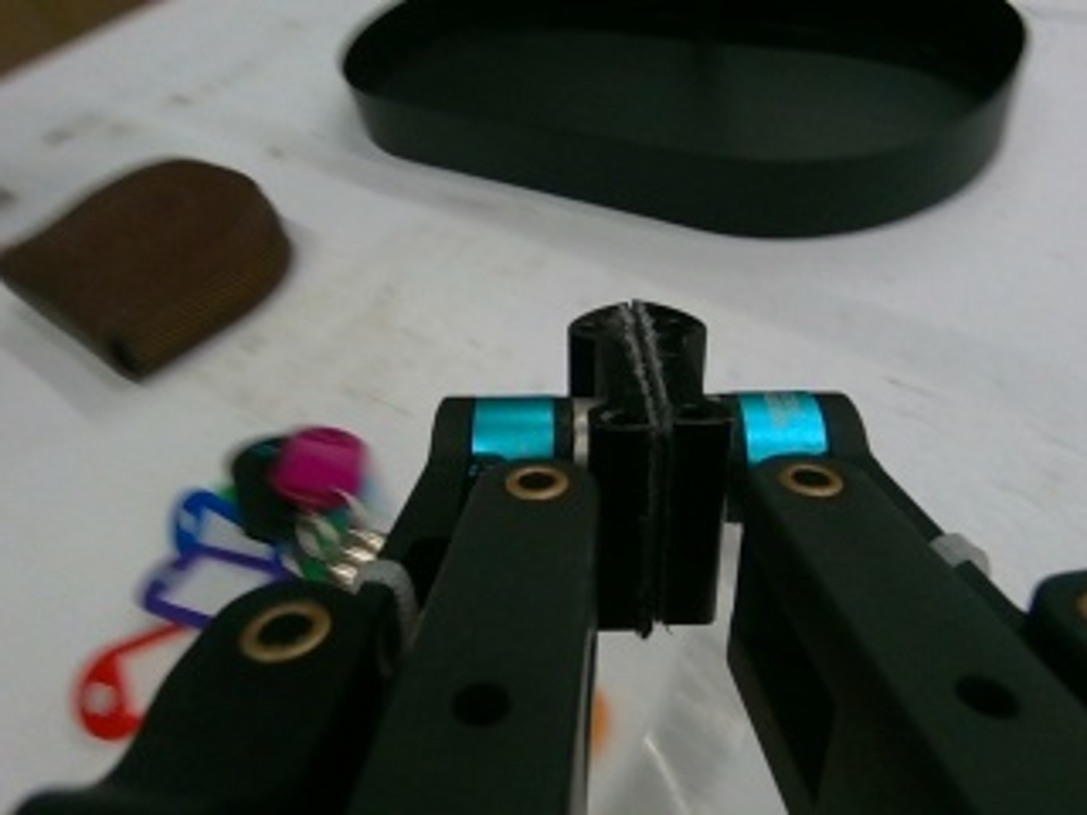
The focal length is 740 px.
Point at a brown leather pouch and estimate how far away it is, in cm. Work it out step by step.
Pixel: (164, 256)
Opposite edges: (58, 323), (262, 193)
Size in pixels = √((262 - 58)² + (323 - 193)²) = 242 px
True size ≈ 8.3 cm
Depth = focal length × true size / size in pixels = 740 × 8.3 / 242 = 25.4 cm
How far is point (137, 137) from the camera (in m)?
0.401
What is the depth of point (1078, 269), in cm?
21.5
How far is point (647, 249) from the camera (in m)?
0.256
